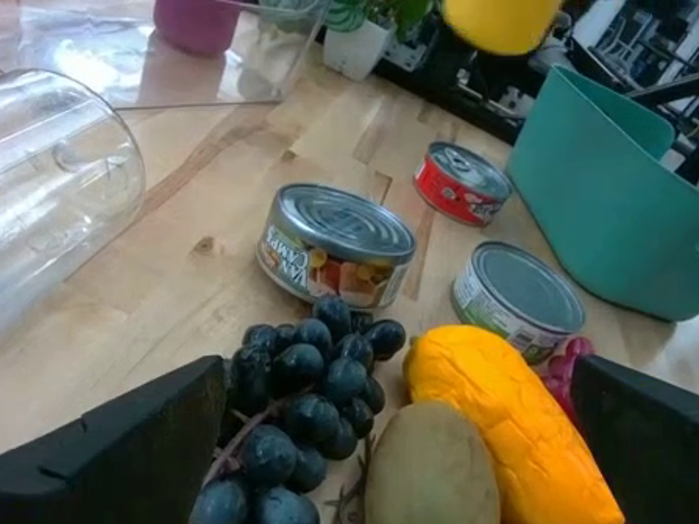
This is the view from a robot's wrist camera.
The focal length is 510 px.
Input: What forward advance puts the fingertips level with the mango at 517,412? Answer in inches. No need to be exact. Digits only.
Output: 3
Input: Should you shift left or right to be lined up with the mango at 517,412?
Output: right
